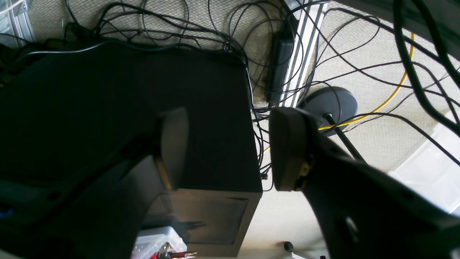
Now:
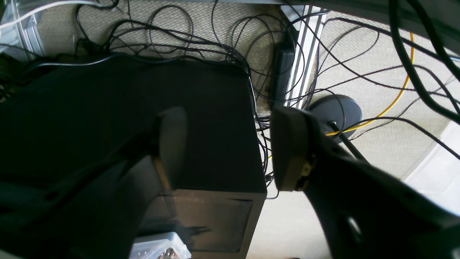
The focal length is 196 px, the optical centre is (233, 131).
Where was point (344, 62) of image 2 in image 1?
[343, 54]
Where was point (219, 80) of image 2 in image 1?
[215, 71]
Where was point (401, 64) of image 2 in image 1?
[400, 60]
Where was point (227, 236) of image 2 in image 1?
[222, 230]
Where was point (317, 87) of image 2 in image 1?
[314, 79]
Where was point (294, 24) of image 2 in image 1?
[294, 13]
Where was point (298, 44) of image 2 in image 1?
[297, 34]
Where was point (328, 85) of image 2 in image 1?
[326, 76]
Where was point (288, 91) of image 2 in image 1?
[285, 83]
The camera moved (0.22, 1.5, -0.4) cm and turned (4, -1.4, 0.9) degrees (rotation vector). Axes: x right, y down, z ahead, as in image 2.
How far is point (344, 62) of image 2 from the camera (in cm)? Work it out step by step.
Match in image 1: (343, 54)
Lens distortion: small
Without the rotation = (343, 54) rotated by (-4, 1.4, -0.9) degrees = (345, 67)
Shift in y = 67 - 62 = 5 px, too small to triangulate
Depth by eye ~ 62.0 cm
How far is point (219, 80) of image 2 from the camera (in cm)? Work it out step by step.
Match in image 1: (215, 71)
Lens distortion: small
Without the rotation = (215, 71) rotated by (-4, 1.4, -0.9) degrees = (219, 86)
Shift in y = 86 - 80 = 6 px, too small to triangulate
Depth by eye ~ 47.6 cm
